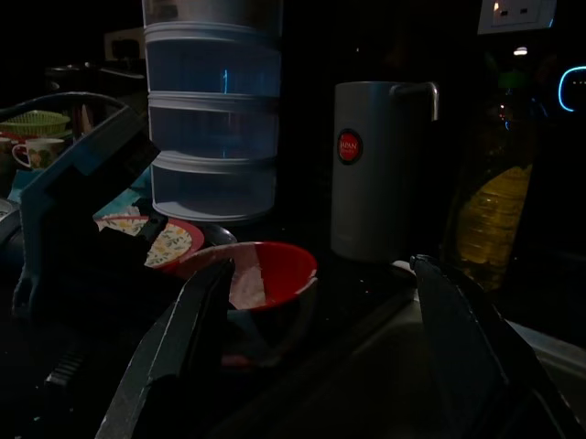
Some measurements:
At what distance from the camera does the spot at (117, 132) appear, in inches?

Approximately 7.9 inches.

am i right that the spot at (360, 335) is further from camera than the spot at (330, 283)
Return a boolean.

False

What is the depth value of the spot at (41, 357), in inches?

Approximately 11.6 inches.

